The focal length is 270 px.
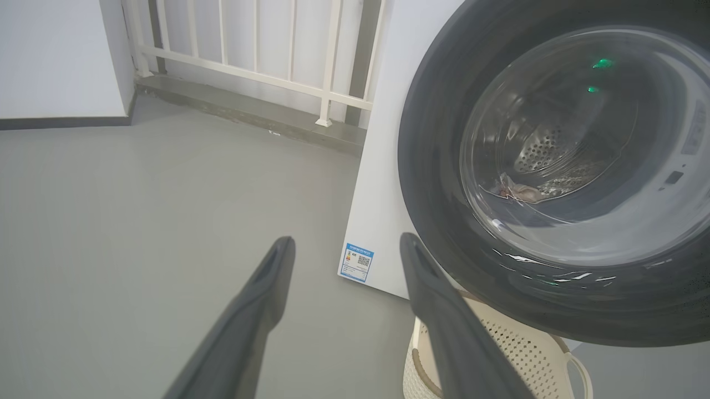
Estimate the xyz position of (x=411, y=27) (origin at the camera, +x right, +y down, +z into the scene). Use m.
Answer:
(0.082, -0.233, 0.379)

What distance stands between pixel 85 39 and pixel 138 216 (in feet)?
2.816

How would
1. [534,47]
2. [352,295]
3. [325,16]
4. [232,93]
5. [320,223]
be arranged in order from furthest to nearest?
[232,93]
[325,16]
[320,223]
[352,295]
[534,47]

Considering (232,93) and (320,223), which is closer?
(320,223)

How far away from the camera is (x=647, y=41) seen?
319 millimetres

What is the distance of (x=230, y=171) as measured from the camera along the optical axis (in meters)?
1.014

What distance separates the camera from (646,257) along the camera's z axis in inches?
16.69

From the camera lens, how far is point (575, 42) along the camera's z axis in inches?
13.61

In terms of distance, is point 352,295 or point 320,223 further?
point 320,223

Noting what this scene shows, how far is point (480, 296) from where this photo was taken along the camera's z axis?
48.7 centimetres

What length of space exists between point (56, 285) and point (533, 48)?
38.00 inches

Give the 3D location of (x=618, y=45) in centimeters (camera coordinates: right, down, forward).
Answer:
(34.4, -19.0, 33.2)

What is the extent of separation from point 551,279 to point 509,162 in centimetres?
21.6

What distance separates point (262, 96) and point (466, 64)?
128.4 centimetres

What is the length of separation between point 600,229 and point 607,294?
10.8 centimetres

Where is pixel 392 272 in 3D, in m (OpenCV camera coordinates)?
(0.087, 0.184, 0.608)

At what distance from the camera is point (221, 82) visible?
4.812 feet

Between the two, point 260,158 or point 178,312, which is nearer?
point 178,312

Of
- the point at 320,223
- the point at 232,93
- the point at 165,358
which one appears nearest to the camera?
the point at 165,358

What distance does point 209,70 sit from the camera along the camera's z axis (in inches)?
56.81

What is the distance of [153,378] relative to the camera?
42.7 centimetres

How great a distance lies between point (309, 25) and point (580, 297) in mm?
1228

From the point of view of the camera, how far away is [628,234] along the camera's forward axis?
0.437m
